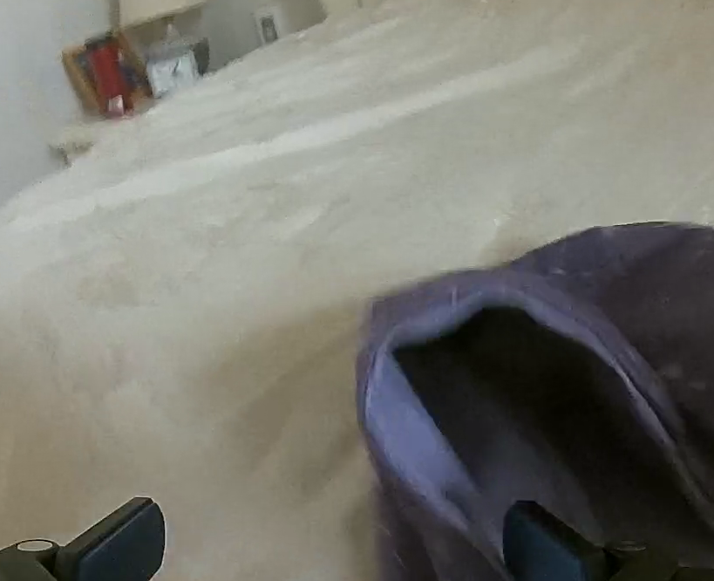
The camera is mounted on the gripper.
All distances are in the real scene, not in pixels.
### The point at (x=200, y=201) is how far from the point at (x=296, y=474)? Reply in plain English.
Roughly 288 mm.

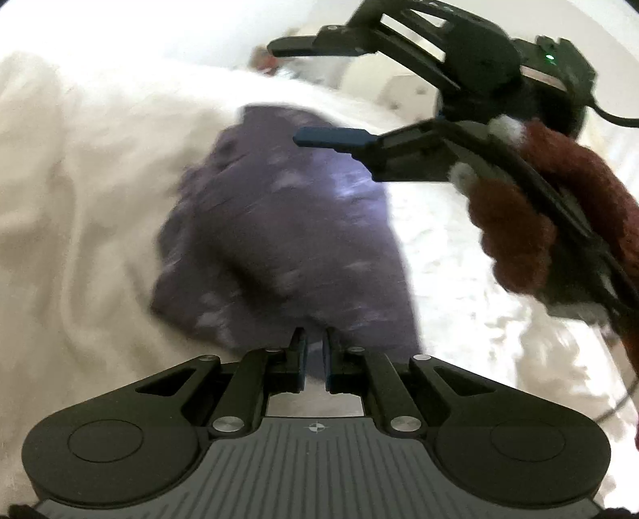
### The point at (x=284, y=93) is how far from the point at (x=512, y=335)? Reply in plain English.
Roughly 994 mm.

